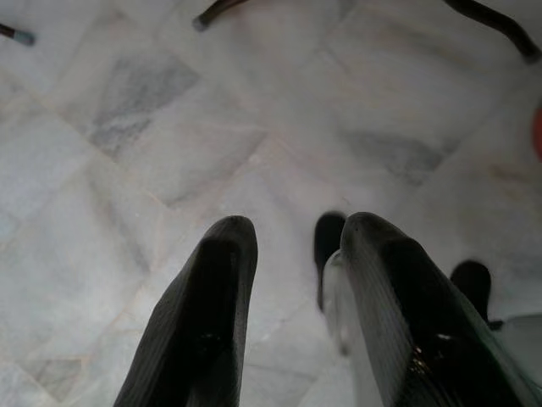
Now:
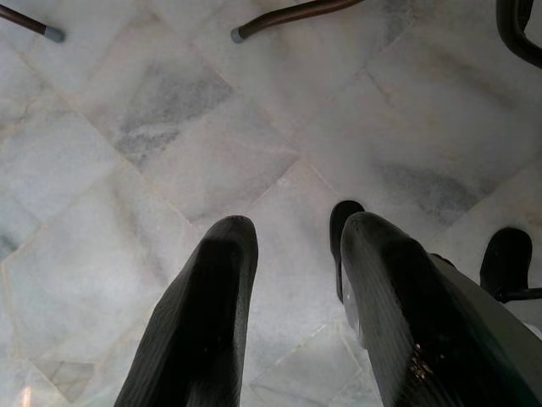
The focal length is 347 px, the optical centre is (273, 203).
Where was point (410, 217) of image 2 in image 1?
[380, 181]
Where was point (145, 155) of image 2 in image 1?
[119, 146]
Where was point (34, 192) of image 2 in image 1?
[12, 193]
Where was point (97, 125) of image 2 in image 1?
[71, 121]
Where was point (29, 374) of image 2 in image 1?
[15, 377]
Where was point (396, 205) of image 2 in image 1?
[365, 171]
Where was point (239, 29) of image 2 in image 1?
[199, 17]
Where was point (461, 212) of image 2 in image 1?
[428, 172]
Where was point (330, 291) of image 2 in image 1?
[308, 262]
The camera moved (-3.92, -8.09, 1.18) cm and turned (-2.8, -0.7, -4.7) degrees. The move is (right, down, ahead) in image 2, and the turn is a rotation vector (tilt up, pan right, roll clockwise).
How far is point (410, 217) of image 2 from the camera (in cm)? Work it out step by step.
In image 1: (380, 181)
Lens distortion: small
With the camera's turn undone = (380, 181) rotated by (2.8, 0.7, 4.7) degrees = (387, 173)
Parallax in y = 173 − 217 = -44 px
Pixels from centre = 173 − 203 = -30 px
Depth = (focal length × move down − pixels from centre × move ahead) / parallax = (347 × (-8.09) − (-30) × 1.18) / (-44) = (-2807.23 − (-35.4)) / (-44) = -2771.83 / (-44) = 63.0 cm
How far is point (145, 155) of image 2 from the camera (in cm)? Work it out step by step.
In image 1: (119, 146)
Lens distortion: small
With the camera's turn undone = (119, 146) rotated by (2.8, 0.7, 4.7) degrees = (128, 116)
Parallax in y = 116 − 155 = -39 px
Pixels from centre = 116 − 203 = -87 px
Depth = (focal length × move down − pixels from centre × move ahead) / parallax = (347 × (-8.09) − (-87) × 1.18) / (-39) = (-2807.23 − (-102.66)) / (-39) = -2704.57 / (-39) = 69.3 cm
